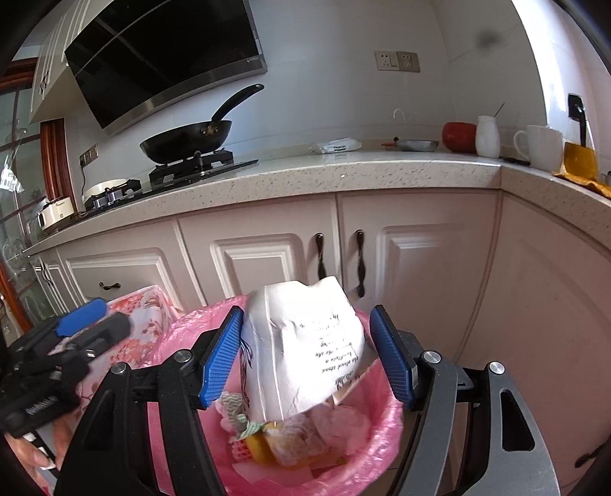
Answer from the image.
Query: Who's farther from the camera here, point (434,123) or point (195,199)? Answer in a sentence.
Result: That's point (434,123).
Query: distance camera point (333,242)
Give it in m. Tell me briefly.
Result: Somewhere near 0.380 m.
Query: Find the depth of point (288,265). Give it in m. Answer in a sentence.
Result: It's roughly 0.411 m from the lens.
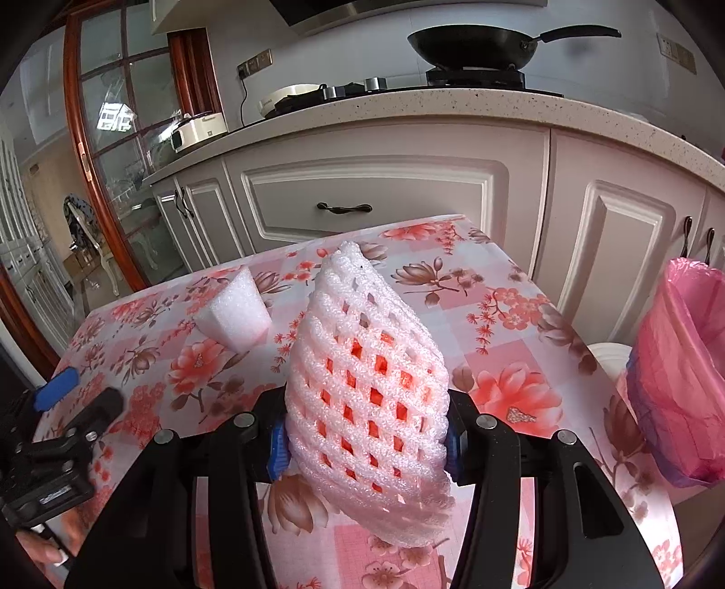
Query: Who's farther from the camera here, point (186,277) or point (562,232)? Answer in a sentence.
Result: That's point (186,277).
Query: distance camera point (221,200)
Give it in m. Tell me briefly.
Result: Somewhere near 0.736 m.
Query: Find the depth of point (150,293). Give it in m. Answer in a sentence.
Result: It's roughly 0.389 m from the lens.
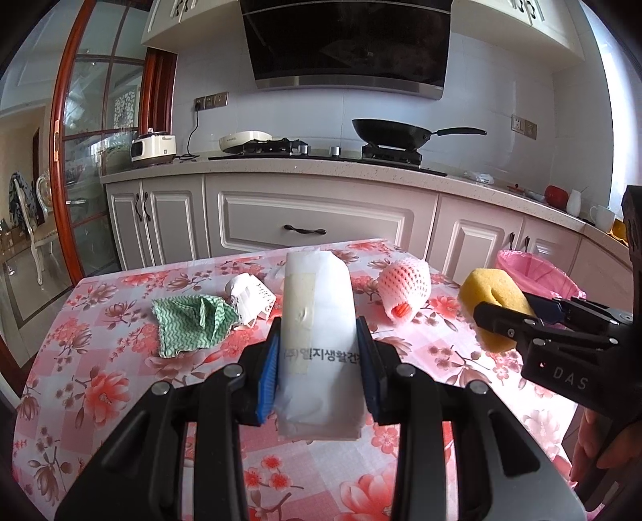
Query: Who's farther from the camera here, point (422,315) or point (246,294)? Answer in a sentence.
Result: That's point (422,315).
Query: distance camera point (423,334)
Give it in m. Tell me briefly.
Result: Somewhere near 0.324 m.
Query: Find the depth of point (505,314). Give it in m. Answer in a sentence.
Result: It's roughly 0.123 m from the lens.
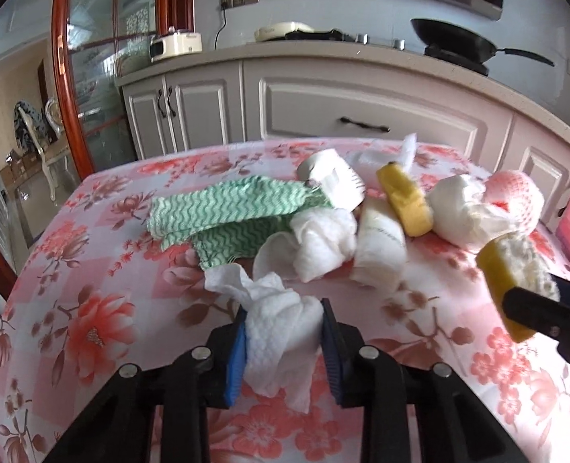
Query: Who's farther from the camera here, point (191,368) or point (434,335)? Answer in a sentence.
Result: That's point (434,335).
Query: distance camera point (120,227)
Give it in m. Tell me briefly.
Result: Somewhere near 0.233 m.
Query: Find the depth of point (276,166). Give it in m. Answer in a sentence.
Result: It's roughly 0.328 m from the lens.
